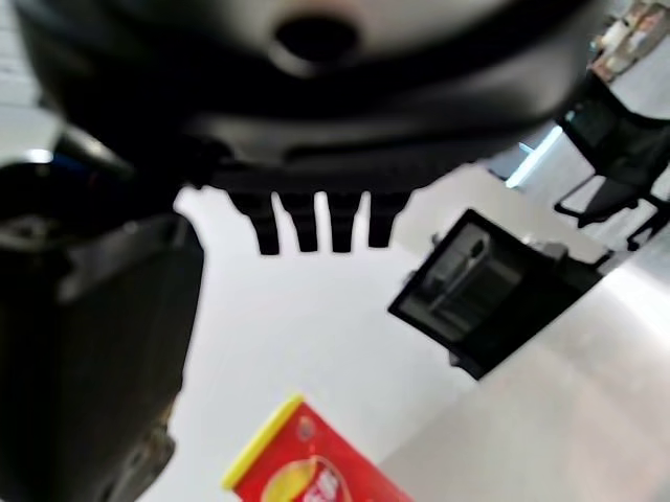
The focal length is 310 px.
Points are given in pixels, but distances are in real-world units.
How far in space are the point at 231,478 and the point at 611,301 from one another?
1.314 ft

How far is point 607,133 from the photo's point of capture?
3.869ft

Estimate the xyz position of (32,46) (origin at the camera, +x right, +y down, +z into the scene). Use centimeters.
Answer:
(-4.5, -3.2, 4.6)

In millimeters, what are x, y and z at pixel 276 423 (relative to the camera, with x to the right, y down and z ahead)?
(-33, 94, 185)

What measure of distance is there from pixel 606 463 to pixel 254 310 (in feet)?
2.962

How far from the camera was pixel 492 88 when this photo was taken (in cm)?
5.4

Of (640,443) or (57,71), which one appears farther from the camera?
(640,443)

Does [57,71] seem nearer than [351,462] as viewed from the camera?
Yes

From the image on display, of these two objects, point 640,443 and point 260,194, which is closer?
point 260,194

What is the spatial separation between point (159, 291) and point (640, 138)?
5.535 ft

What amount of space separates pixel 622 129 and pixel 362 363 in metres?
1.311

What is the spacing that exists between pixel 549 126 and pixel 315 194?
0.055m

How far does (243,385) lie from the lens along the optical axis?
825mm

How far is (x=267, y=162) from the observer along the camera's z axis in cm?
6.3

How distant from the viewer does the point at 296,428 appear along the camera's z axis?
18.4 cm

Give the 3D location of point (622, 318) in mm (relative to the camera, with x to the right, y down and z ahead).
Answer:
(282, 55, 306)

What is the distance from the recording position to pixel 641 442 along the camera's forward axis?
0.208 metres

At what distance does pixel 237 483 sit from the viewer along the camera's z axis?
0.598 ft

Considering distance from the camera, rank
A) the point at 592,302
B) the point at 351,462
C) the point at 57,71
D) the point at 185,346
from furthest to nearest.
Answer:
the point at 592,302
the point at 351,462
the point at 185,346
the point at 57,71

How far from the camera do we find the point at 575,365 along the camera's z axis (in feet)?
1.086

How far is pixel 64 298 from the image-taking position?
0.156 ft

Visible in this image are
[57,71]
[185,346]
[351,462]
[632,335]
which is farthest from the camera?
[632,335]

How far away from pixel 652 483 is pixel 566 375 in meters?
0.160
